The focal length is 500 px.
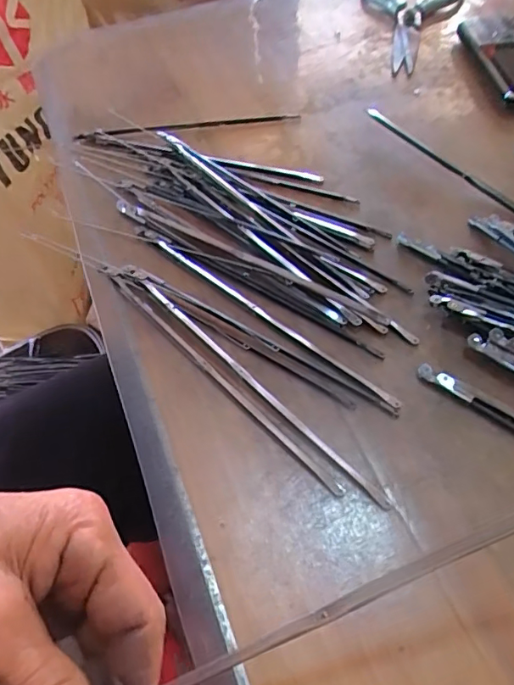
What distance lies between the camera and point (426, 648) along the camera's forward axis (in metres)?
0.186

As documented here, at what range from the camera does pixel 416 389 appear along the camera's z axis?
0.247 metres

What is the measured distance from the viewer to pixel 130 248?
314 mm

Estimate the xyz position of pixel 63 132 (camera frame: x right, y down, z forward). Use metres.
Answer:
(-0.143, -0.155, 0.371)

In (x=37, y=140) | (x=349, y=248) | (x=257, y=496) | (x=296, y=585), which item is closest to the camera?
(x=296, y=585)

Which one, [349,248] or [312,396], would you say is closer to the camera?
[312,396]

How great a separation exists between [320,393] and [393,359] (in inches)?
1.67

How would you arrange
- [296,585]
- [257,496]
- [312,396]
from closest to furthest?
[296,585]
[257,496]
[312,396]

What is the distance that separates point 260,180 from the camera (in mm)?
336

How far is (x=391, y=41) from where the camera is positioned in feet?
1.419

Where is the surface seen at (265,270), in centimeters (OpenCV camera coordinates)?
(0.5, -4.1, 28.7)

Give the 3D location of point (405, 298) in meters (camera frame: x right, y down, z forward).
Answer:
(0.082, -0.024, 0.278)

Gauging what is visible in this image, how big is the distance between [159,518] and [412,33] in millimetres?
445

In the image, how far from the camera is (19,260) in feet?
2.724

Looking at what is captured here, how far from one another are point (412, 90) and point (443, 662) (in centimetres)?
38.4

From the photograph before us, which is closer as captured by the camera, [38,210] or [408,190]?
[408,190]

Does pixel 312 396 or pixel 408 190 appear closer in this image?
pixel 312 396

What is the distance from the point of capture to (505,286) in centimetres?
25.8

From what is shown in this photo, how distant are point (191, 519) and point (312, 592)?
58 mm

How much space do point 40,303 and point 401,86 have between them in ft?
2.475

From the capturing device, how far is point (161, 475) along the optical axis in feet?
0.754

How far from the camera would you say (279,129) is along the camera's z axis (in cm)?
37.5

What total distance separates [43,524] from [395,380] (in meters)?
0.167
